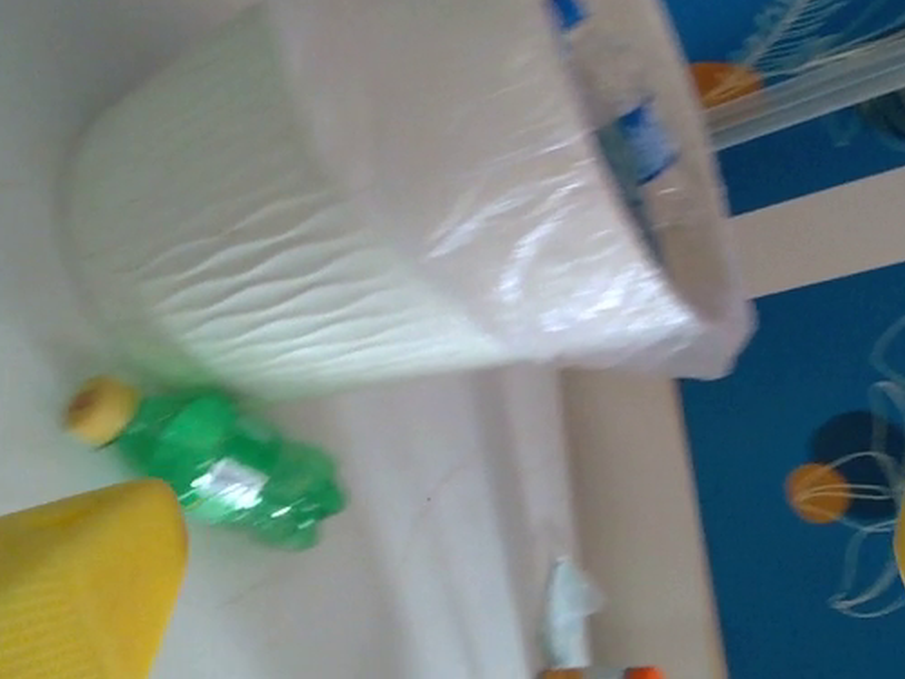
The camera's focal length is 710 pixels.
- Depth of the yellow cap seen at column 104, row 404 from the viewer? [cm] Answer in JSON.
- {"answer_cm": 32.8}
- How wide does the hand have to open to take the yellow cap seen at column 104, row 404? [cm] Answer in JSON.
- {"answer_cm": 2.8}
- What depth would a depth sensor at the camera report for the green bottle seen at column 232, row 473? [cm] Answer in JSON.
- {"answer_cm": 36.1}
